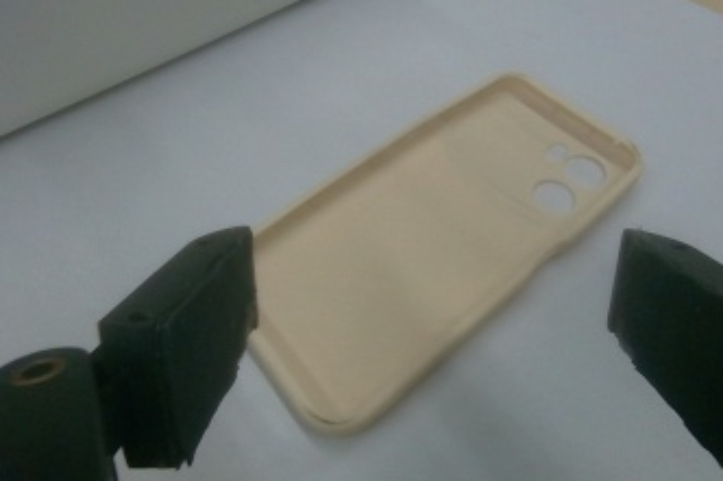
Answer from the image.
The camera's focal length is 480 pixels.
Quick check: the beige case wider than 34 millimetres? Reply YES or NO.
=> YES.
